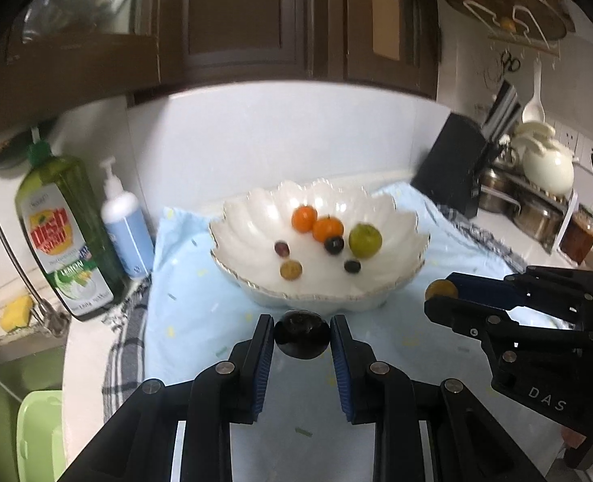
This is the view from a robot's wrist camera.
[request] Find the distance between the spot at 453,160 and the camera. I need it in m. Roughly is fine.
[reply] approx. 0.43 metres
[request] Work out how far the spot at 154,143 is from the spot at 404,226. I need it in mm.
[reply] approx. 387 millimetres
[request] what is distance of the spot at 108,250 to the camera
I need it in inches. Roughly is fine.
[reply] approx. 10 inches
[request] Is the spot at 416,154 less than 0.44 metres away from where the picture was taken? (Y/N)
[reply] N
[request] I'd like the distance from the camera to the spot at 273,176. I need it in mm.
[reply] approx. 429 millimetres
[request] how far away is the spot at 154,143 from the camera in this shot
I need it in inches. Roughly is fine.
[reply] approx. 12 inches
